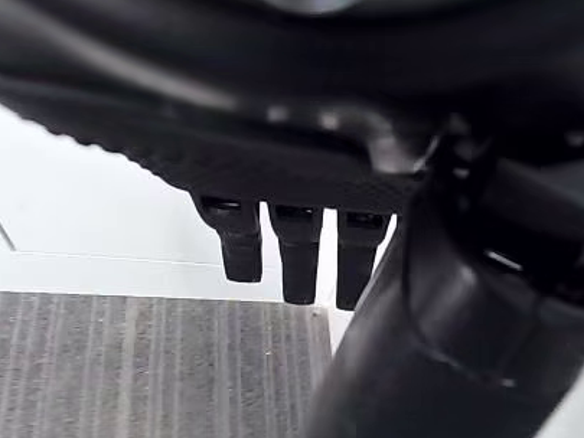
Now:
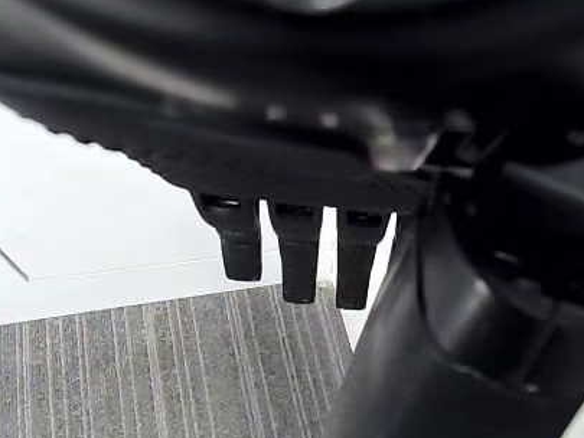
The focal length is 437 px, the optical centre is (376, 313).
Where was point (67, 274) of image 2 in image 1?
[56, 251]
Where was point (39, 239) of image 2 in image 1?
[37, 210]
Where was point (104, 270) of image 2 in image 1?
[96, 253]
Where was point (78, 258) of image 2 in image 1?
[72, 237]
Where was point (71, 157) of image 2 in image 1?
hidden
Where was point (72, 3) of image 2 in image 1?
on the gripper
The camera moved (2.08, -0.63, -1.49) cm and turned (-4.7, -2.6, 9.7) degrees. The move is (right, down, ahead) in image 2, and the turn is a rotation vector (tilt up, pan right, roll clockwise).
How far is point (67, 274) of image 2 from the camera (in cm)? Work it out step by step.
Match in image 1: (56, 251)
Lens distortion: small
Without the rotation = (56, 251) rotated by (4.7, 2.6, -9.7) degrees = (74, 269)
Shift in x = 74 - 67 = 7 px, too small to triangulate
Estimated depth ≈ 60.0 cm
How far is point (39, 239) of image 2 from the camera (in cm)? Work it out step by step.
Match in image 1: (37, 210)
Lens distortion: small
Without the rotation = (37, 210) rotated by (4.7, 2.6, -9.7) degrees = (47, 232)
Shift in x = 47 - 39 = 8 px, too small to triangulate
Estimated depth ≈ 52.4 cm
